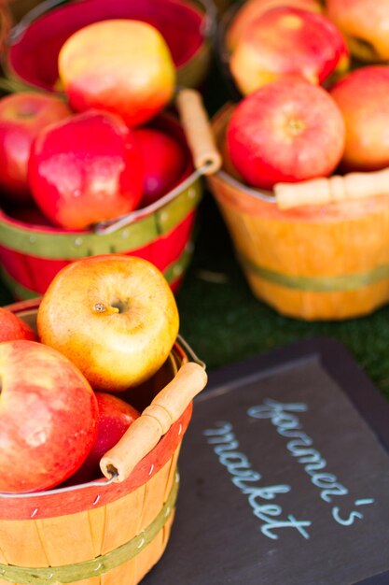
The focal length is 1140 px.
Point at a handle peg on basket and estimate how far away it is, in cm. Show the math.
Pixel: (154, 421)
Edge pixels: (106, 477), (201, 366)
Span in the image = √((201 − 106)² + (477 − 366)²) = 146 px
True span ≈ 7.5 cm
Depth = focal length × true span ÷ span in the image = 1140 × 7.5 ÷ 146 = 58.6 cm
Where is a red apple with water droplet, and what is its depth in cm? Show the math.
Pixel: (86, 170)
Edge pixels: (42, 211), (130, 129)
Span in the image = √((130 − 42)² + (211 − 129)²) = 120 px
True span ≈ 8.4 cm
Depth = focal length × true span ÷ span in the image = 1140 × 8.4 ÷ 120 = 79.8 cm
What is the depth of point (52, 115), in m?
0.869
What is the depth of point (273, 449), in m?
0.786
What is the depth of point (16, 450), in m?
0.565
